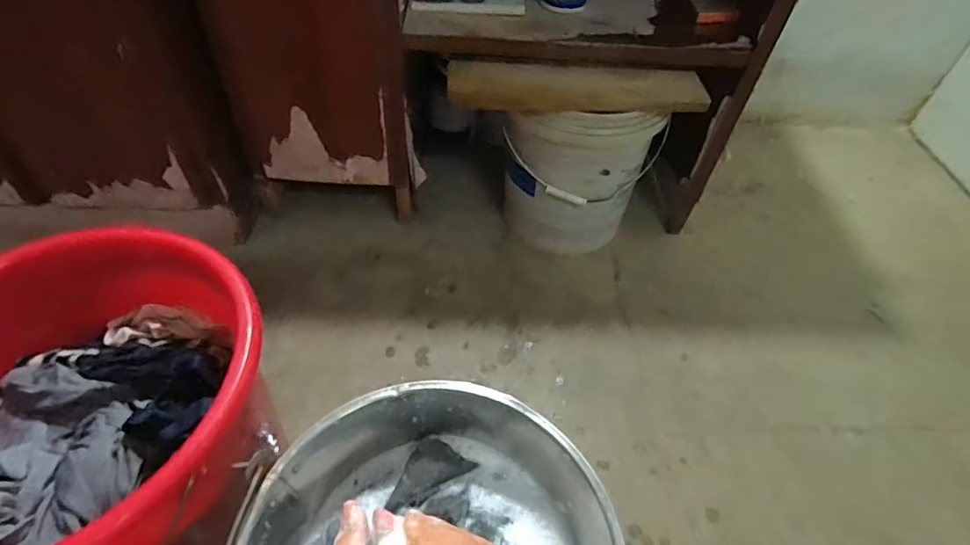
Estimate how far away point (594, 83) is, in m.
0.78
